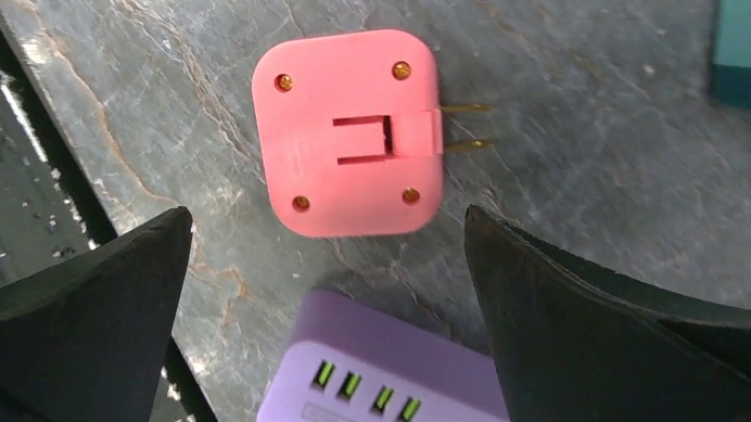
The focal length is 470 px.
**Question:** Considering only the image's vertical axis, to reach the small pink charger, which way does the plug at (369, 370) need to move?
**Answer:** up

**Question:** In this photo, is the gripper on the left or the right side of the plug?
**Answer:** left

**Question:** Does moving the gripper forward 0.0091 metres result in the fingertips passing the small pink charger? Write 1 for yes and 0 for no.
**Answer:** 0

